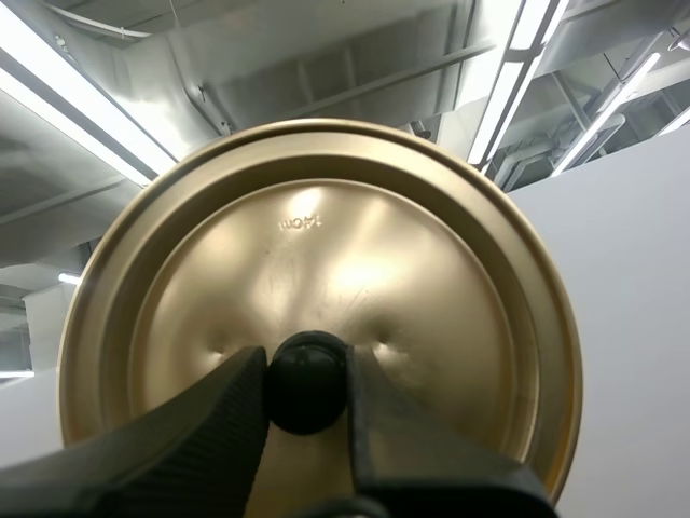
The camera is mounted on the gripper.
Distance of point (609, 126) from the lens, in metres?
The depth is 4.113 metres.

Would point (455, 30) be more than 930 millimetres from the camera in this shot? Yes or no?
Yes

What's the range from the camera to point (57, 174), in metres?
The depth is 2.207 metres.

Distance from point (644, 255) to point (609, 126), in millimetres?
Straight line: 4515 millimetres.

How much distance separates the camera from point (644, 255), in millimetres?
The camera is 420 millimetres from point (644, 255).

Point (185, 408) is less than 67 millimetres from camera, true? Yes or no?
No

